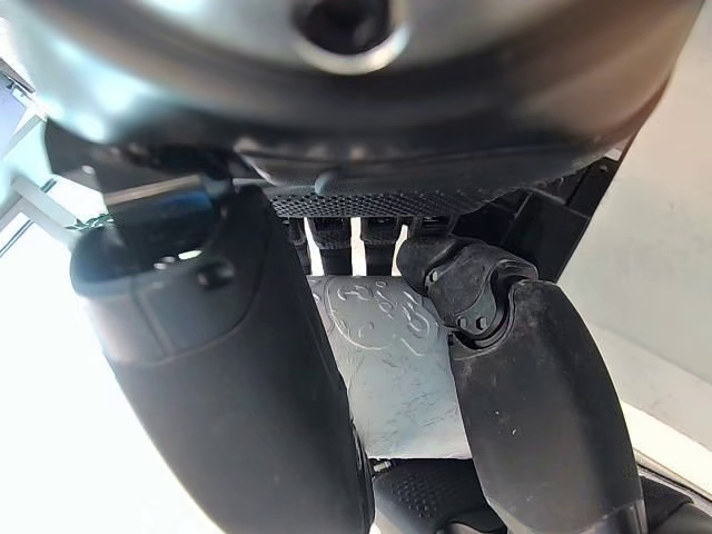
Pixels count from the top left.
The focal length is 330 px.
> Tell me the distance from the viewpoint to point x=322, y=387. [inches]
2.6 inches
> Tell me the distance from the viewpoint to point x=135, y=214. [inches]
2.0 inches
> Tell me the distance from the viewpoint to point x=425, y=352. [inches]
3.5 inches
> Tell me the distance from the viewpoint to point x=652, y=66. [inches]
2.0 inches
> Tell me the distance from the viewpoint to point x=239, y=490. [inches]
2.4 inches
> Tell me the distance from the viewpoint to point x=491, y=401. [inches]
3.2 inches
